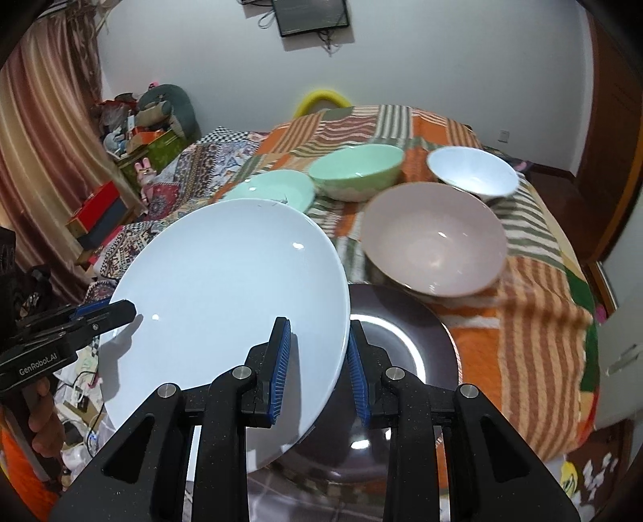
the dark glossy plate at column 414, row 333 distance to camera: 0.207 metres
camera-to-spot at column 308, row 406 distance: 0.094 metres
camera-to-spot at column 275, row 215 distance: 0.158 metres
